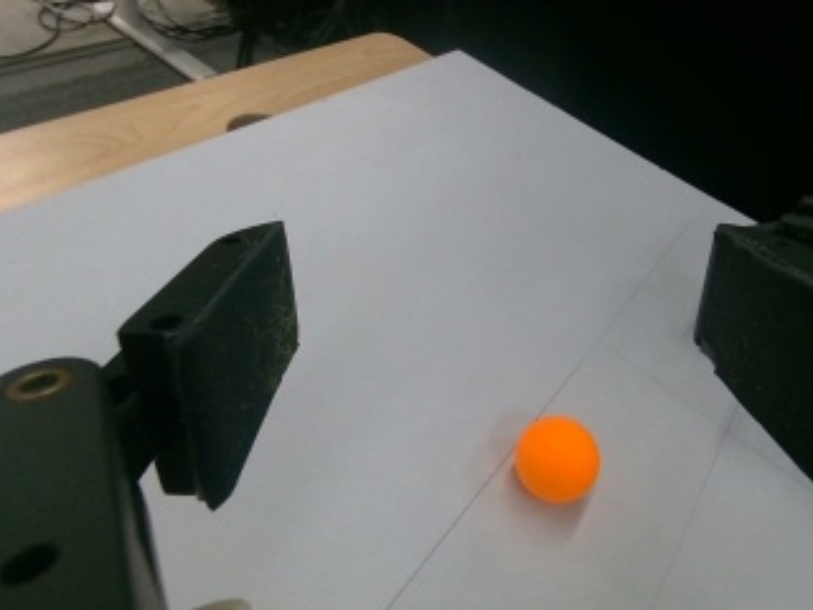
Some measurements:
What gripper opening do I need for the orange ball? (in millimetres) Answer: 37
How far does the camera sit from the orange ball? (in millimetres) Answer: 249
